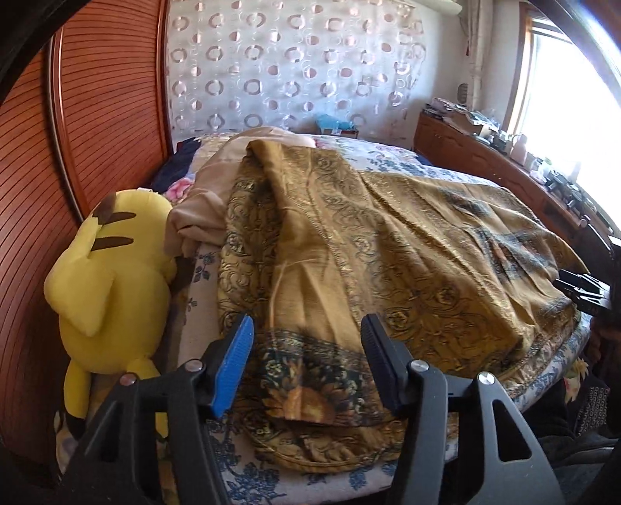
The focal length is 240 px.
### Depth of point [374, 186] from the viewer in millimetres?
314 millimetres

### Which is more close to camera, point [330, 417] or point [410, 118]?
point [330, 417]

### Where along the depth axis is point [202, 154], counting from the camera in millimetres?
896 millimetres

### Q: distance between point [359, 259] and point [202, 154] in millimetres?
979 millimetres

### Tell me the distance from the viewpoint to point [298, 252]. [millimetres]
176 millimetres

